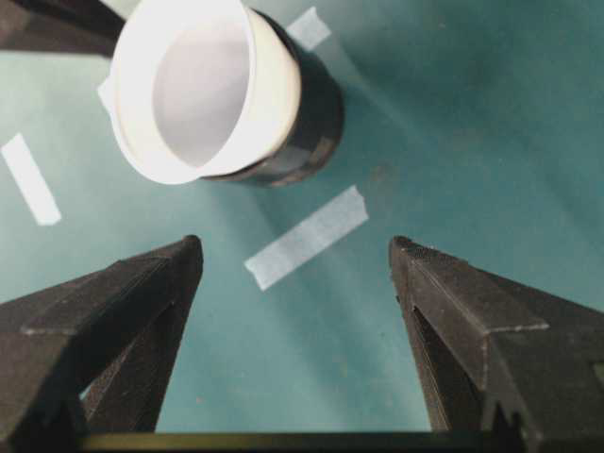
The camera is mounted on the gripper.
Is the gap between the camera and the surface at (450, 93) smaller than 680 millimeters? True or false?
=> True
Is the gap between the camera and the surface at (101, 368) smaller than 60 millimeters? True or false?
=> False
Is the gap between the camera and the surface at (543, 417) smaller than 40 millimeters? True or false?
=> False
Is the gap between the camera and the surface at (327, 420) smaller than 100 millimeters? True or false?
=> False
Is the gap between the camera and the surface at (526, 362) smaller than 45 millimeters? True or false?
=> False
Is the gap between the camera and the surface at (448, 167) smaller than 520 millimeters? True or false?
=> True
